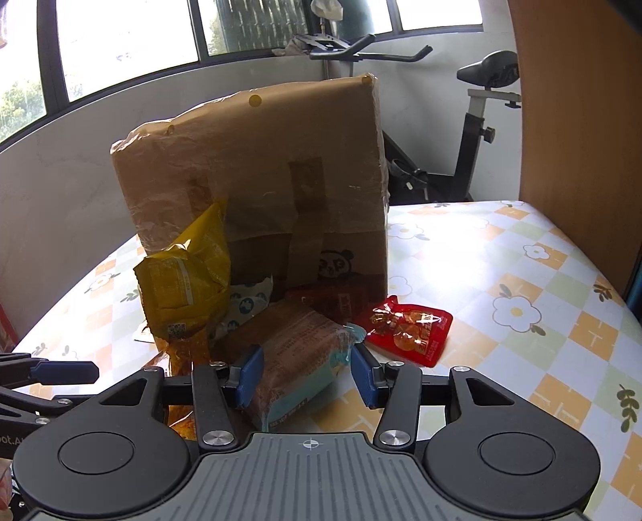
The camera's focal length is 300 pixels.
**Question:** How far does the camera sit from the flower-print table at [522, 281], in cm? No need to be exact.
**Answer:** 29

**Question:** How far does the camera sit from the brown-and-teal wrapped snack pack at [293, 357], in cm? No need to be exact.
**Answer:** 20

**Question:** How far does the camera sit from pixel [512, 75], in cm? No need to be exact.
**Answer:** 59

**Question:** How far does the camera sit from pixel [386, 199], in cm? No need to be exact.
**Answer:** 27

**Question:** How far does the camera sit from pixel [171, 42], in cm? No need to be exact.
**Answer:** 99

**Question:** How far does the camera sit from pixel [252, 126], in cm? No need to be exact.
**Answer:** 23

